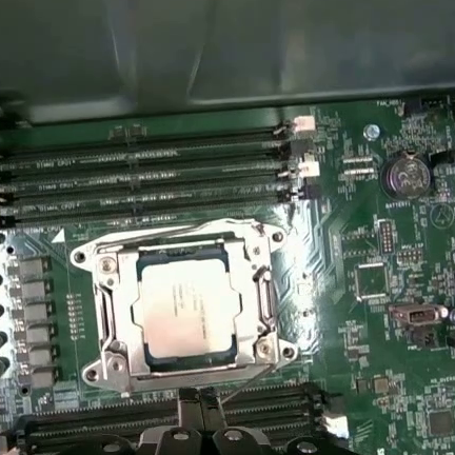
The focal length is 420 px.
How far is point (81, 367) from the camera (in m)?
0.20
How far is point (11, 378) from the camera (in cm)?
19.4
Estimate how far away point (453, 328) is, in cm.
20.6
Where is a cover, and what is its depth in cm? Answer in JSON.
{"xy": [179, 241], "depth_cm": 19.3}
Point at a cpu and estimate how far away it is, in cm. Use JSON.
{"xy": [185, 310], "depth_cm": 19.1}
